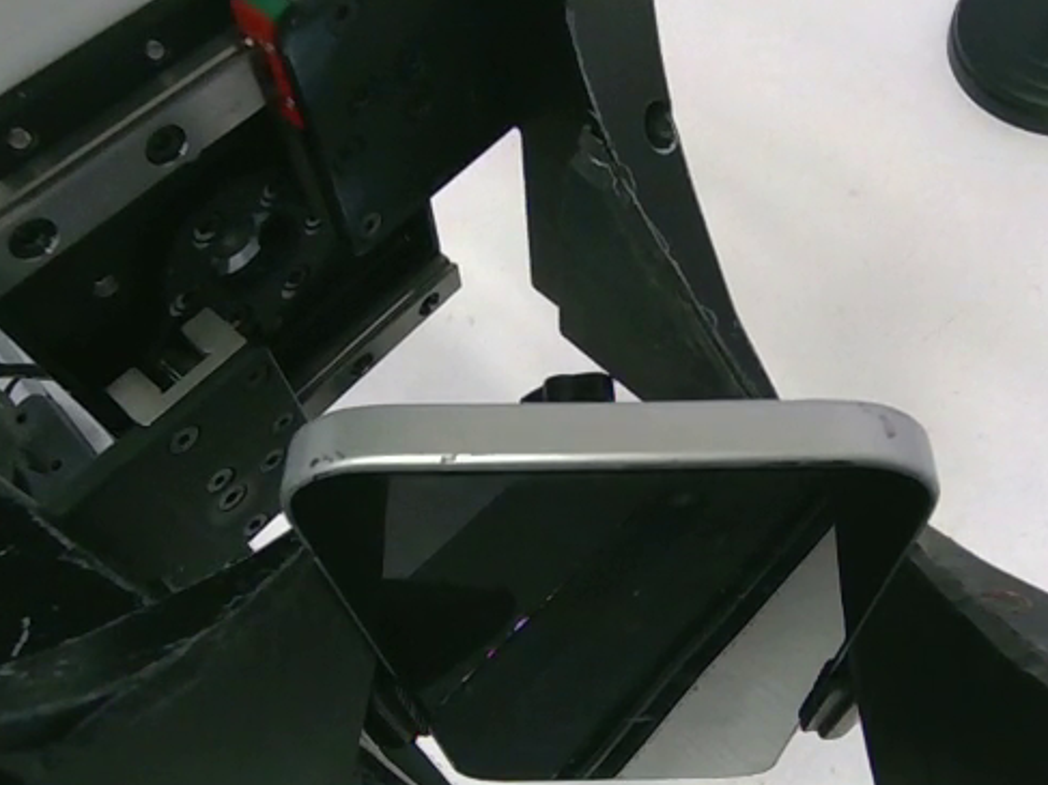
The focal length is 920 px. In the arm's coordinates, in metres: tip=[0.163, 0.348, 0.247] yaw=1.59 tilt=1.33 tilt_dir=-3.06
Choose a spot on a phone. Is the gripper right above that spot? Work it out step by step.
Phone: pixel (610, 564)
Going straight down, the gripper lands at: (749, 684)
Gap right in the picture ≈ 0.011 m (as if seen from straight overhead; perspective puts the point's pixel left of the landing spot)
Gap up in the picture ≈ -0.020 m (as if seen from straight overhead; perspective puts the point's pixel above the landing spot)
Picture right, in the arm's axes = (cos(yaw), sin(yaw)) = (cos(1.59), sin(1.59)) = (-0.019, 1.000)
Picture up, in the arm's axes = (-sin(yaw), cos(yaw)) = (-1.000, -0.019)
Move = gap right × picture right + gap up × picture up = 0.011 × (-0.019, 1.000) + (-0.020) × (-1.000, -0.019) = (0.020, 0.011) m
New position = tip + move = (0.163, 0.348) + (0.020, 0.011) = (0.183, 0.359) m
Distance to move = √(0.020² + 0.011²) = 0.023 m
Lined up (within 0.02 m)? 0.023 ≥ 0.02, so no
